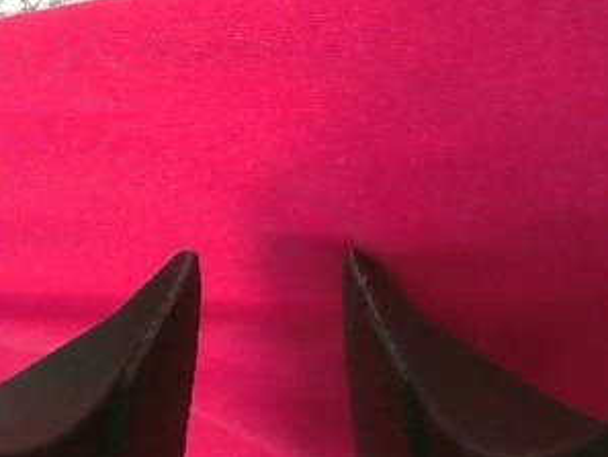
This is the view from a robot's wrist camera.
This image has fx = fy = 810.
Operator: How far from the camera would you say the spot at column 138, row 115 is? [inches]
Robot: 7.3 in.
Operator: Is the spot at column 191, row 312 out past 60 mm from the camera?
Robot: Yep.
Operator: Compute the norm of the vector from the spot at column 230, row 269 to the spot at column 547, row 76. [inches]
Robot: 3.2 in.
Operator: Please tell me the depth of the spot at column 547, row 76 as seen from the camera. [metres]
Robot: 0.122 m.
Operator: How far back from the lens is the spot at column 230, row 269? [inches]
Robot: 6.9 in.
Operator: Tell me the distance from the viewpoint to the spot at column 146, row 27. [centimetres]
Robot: 18.0 cm.
